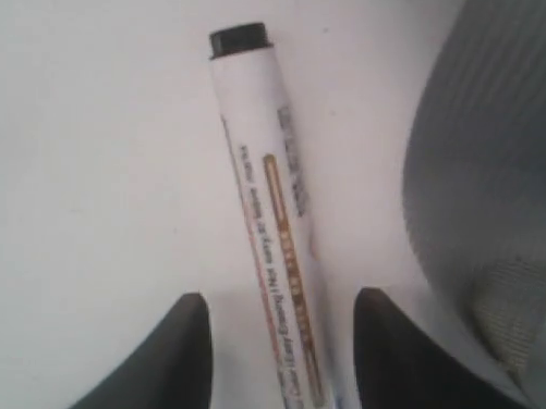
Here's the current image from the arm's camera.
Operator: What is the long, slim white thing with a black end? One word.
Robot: Marker
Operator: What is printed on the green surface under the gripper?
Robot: The surface under the gripper is whitish, not green, and no printing can be seen on it.
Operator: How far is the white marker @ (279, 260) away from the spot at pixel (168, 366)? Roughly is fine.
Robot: approx. 4 cm
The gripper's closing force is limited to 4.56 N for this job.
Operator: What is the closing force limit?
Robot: The closing force limit is 4.56 N.
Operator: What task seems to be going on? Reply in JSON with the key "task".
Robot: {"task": "picking up a marker"}
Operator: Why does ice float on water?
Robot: Ice floats because it is less dense than liquid water.
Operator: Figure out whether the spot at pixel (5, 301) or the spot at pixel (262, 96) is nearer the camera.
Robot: the spot at pixel (262, 96)
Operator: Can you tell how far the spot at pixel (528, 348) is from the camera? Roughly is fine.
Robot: approx. 13 cm
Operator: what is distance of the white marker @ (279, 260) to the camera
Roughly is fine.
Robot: approx. 12 cm
